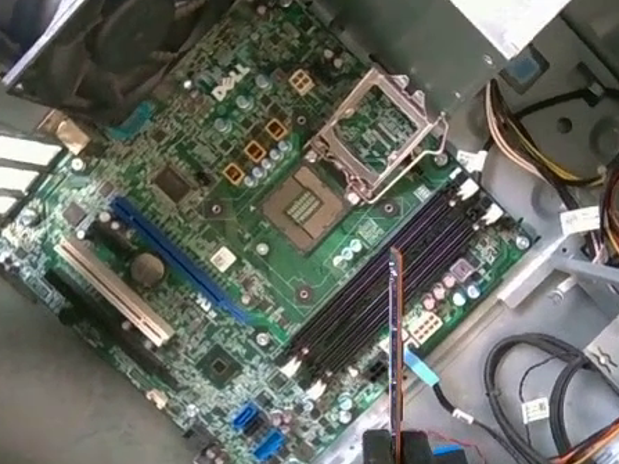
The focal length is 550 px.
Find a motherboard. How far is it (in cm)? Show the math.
Location: (212, 244)
Edge pixels: (125, 375), (412, 94)
Apparent size = √((412 - 125)² + (375 - 94)²) = 402 px
Real size ≈ 24.8 cm
Depth = focal length × real size / apparent size = 550 × 24.8 / 402 = 33.9 cm
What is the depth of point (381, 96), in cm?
33.0
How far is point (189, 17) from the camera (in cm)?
25.8
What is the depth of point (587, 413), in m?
0.363
